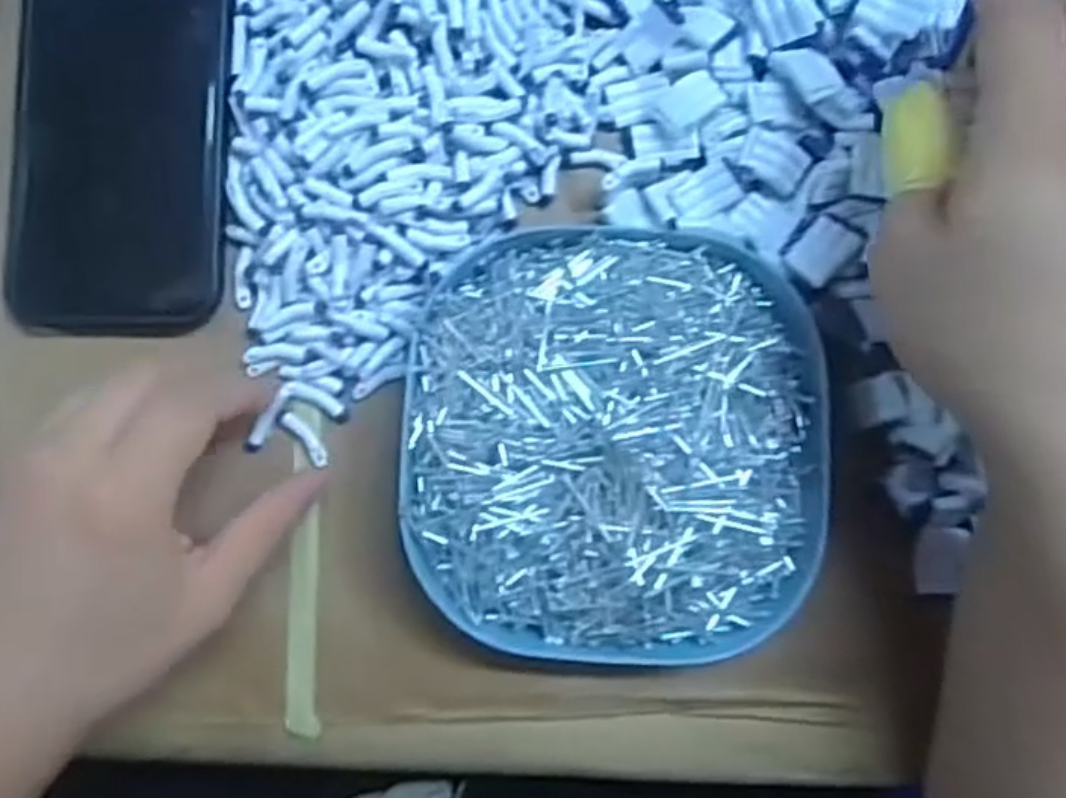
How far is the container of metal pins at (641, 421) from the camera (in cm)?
31.5
